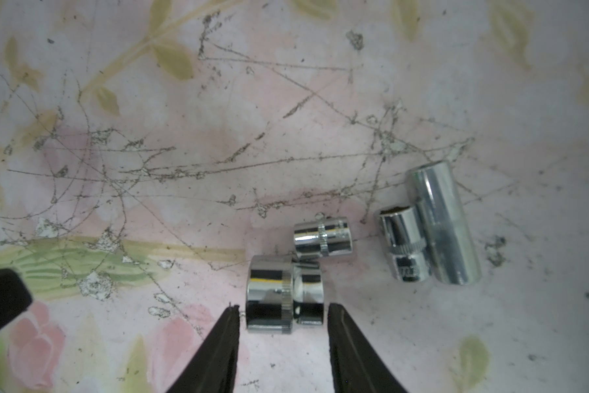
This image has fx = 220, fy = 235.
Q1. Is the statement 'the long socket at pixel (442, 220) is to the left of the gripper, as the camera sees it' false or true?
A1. False

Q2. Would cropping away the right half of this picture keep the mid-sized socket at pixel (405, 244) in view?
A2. No

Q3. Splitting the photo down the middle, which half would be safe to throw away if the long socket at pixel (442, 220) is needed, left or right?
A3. Left

